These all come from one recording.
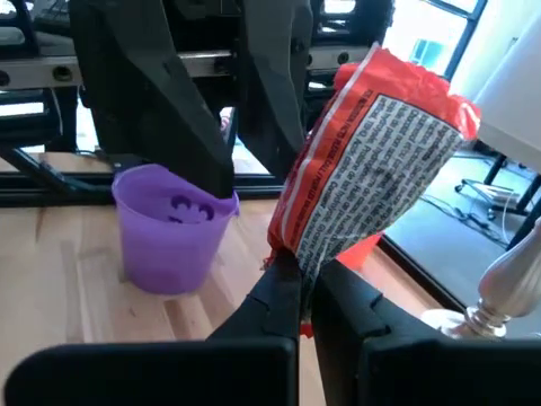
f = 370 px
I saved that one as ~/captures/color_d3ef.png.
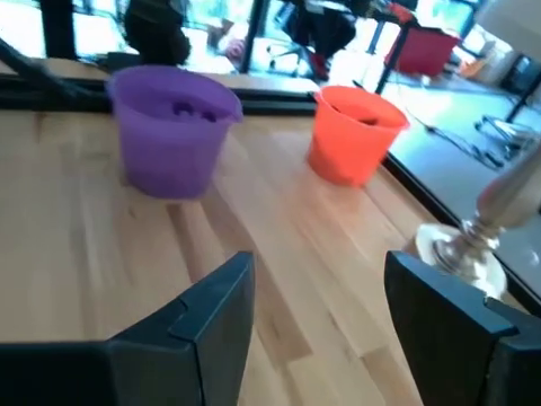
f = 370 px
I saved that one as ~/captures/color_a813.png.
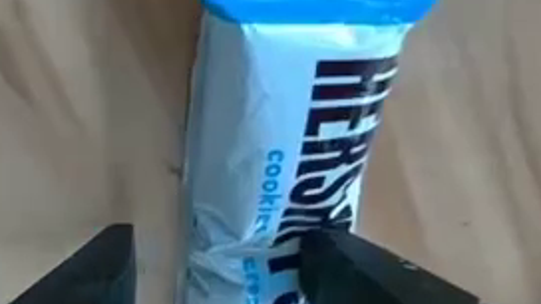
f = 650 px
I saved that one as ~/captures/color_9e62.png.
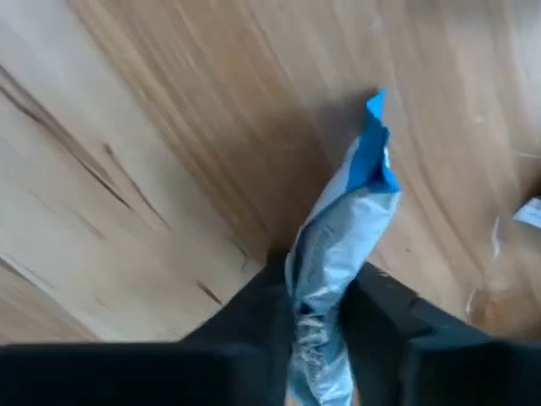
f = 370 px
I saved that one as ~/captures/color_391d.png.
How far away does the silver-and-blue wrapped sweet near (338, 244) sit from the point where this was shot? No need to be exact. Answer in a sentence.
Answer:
The depth of the silver-and-blue wrapped sweet near (338, 244) is 7 cm.
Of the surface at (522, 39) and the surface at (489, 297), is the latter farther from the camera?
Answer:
yes
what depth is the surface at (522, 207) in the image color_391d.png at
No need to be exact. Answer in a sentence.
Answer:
The camera sees the surface at (522, 207) in the image color_391d.png at a depth of 10 cm.
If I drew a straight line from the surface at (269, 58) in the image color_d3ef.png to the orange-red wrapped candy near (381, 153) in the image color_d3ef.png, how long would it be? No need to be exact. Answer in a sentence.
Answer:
The vector from the surface at (269, 58) in the image color_d3ef.png to the orange-red wrapped candy near (381, 153) in the image color_d3ef.png has a length of 6 cm.
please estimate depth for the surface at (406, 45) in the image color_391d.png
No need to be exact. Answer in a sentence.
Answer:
Relative to the camera, the surface at (406, 45) in the image color_391d.png sits at a depth of 7 cm.
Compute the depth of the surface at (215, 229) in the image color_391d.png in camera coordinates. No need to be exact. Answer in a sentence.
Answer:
The surface at (215, 229) in the image color_391d.png lies at roughly 9 cm from the camera.
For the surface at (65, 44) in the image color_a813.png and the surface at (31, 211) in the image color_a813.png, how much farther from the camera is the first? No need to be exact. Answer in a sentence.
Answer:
Along the optical axis, the surface at (65, 44) in the image color_a813.png is offset behind the surface at (31, 211) in the image color_a813.png by 51 cm.
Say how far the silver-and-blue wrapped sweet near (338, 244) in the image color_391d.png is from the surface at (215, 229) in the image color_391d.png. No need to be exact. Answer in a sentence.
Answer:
A string stretched from the silver-and-blue wrapped sweet near (338, 244) in the image color_391d.png to the surface at (215, 229) in the image color_391d.png would measure 3 cm.
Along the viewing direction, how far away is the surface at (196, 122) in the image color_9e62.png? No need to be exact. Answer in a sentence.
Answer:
The photo places the surface at (196, 122) in the image color_9e62.png at a depth of 9 cm.
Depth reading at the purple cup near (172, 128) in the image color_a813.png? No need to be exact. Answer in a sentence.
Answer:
From where the picture was taken, the purple cup near (172, 128) in the image color_a813.png is about 39 cm away.
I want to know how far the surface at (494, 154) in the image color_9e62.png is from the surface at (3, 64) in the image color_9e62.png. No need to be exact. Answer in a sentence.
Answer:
Measured point to point, the surface at (494, 154) in the image color_9e62.png and the surface at (3, 64) in the image color_9e62.png are 8 cm apart.
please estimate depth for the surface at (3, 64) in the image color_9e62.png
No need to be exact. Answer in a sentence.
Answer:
The camera is separated from the surface at (3, 64) in the image color_9e62.png by 9 cm.
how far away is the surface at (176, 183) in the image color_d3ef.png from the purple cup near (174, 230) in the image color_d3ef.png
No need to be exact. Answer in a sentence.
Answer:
Going straight from the purple cup near (174, 230) in the image color_d3ef.png to the surface at (176, 183) in the image color_d3ef.png covers 13 cm.
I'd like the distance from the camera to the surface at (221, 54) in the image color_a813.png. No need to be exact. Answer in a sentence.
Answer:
Along the camera's viewing axis, the surface at (221, 54) in the image color_a813.png is 327 cm out.
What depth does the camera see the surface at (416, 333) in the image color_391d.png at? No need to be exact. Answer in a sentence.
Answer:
Measured from the camera, the surface at (416, 333) in the image color_391d.png is 6 cm away.
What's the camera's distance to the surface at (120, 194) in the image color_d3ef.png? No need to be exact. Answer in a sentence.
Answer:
The distance between the lens and the surface at (120, 194) in the image color_d3ef.png is 43 cm.
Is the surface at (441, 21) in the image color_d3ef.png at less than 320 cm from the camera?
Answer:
no
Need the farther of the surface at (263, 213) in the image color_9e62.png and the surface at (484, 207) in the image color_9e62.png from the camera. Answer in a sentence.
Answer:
Comparing the surface at (484, 207) in the image color_9e62.png and the surface at (263, 213) in the image color_9e62.png, the more distant object is the surface at (484, 207) in the image color_9e62.png.
